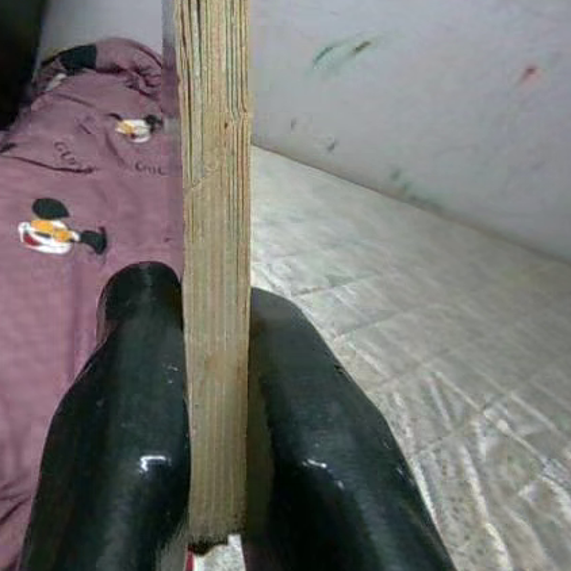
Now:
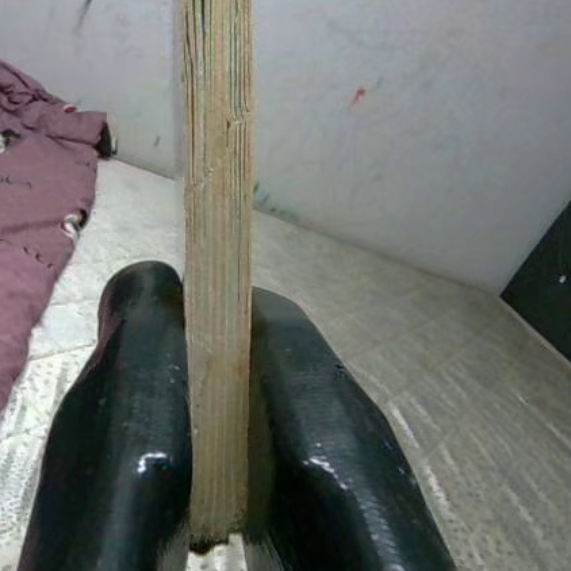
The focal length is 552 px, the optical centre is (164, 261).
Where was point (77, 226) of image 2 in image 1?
hidden
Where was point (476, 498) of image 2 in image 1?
out of view
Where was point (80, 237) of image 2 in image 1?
hidden
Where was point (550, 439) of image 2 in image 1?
out of view
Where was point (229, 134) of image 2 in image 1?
moved
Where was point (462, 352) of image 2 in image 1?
out of view
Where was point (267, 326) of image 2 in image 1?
on the gripper
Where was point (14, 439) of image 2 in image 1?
hidden
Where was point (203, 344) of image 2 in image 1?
moved
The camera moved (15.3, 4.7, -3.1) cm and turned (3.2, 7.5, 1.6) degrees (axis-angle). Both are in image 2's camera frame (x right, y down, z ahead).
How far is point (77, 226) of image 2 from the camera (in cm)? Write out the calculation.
Match in image 1: hidden, so can't triangulate
Estimated depth: about 102.1 cm
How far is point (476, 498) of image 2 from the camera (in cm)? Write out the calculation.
Match in image 1: out of view, so can't triangulate
Estimated depth: about 77.4 cm
